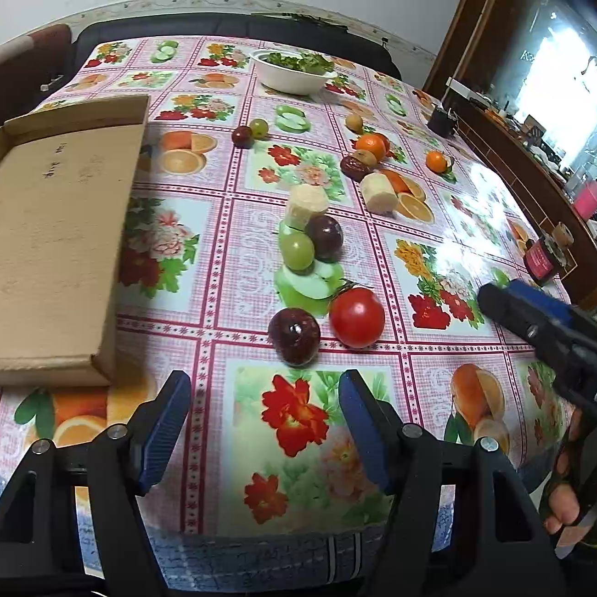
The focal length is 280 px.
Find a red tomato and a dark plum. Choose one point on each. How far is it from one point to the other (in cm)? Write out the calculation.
Red tomato: at (356, 317), depth: about 14.8 cm
Dark plum: at (294, 335), depth: about 14.0 cm
Difference across the image: about 3.6 cm
Depth difference = 14.8 - 14.0 = 0.8 cm
Distance = sqrt(difference across the image^2 + depth difference^2) = sqrt(3.6^2 + 0.8^2) = 3.7 cm
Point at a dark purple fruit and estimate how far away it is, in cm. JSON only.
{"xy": [325, 237], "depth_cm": 18.4}
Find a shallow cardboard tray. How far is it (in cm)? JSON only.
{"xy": [25, 230], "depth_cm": 14.2}
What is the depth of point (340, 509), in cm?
11.2
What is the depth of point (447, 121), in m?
0.42
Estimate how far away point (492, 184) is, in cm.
38.8
